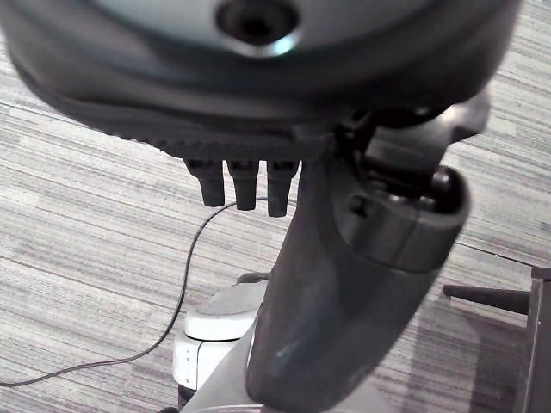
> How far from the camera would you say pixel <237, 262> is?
22.3 inches
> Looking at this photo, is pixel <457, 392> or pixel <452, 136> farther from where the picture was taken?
pixel <457, 392>
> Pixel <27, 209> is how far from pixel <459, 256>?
37.4 inches
